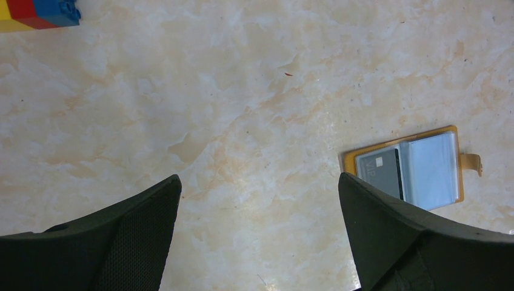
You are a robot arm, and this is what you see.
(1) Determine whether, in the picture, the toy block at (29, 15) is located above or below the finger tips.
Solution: above
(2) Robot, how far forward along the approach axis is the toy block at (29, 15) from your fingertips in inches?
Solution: about 5.8 inches
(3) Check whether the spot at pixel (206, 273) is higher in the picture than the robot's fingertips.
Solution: no
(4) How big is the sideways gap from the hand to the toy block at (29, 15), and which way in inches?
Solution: left 7.9 inches
